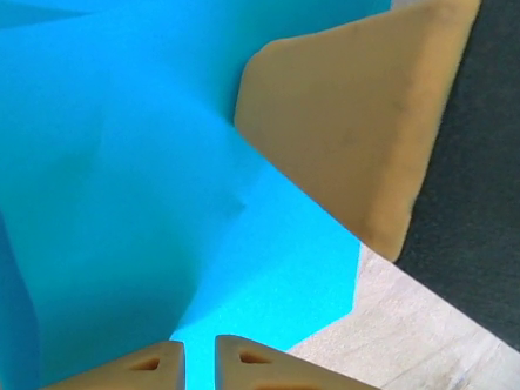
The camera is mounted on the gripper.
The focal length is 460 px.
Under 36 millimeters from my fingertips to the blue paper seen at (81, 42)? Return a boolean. false
